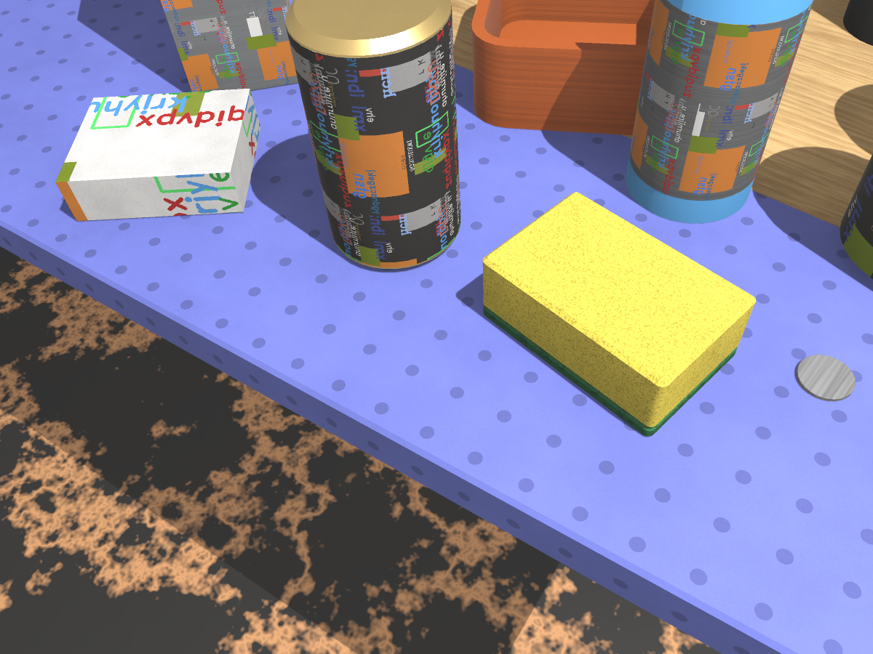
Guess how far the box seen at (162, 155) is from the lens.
That's 401 mm.
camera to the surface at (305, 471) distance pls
The surface at (305, 471) sits about 1052 mm away.
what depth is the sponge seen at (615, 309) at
About 306 mm from the camera.
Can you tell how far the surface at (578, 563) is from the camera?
The surface at (578, 563) sits about 301 mm away.
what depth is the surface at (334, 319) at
Somewhere near 361 mm.
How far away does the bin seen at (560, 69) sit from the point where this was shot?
411 mm, roughly.
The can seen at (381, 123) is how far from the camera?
310 mm.
